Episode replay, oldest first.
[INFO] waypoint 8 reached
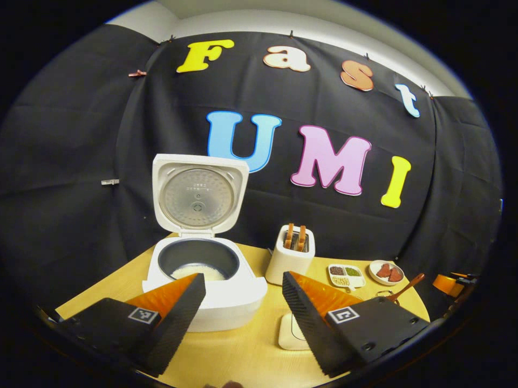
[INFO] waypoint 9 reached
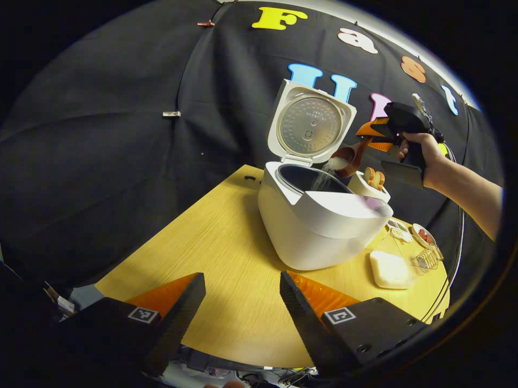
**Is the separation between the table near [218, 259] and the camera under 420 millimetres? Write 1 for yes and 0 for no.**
1

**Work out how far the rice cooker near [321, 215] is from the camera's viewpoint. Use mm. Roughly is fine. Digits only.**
243

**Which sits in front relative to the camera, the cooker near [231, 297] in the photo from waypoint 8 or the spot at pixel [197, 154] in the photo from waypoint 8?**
cooker near [231, 297] in the photo from waypoint 8

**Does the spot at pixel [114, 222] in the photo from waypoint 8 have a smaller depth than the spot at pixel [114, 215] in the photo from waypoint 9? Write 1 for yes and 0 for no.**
0

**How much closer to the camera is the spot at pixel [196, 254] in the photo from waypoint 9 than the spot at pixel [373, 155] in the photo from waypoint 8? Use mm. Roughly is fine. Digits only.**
351

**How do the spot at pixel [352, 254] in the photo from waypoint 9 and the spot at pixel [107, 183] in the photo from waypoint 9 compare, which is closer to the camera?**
spot at pixel [352, 254] in the photo from waypoint 9

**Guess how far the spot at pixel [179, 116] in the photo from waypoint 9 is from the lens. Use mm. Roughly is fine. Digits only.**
704

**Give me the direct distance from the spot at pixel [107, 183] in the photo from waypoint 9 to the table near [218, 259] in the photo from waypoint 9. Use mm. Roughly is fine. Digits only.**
571

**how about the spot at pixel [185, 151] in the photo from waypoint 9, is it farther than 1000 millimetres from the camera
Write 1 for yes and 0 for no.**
0

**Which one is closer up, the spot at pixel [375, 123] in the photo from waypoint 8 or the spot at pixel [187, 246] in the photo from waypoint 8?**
spot at pixel [187, 246] in the photo from waypoint 8

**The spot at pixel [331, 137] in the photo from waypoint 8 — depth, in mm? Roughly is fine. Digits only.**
677

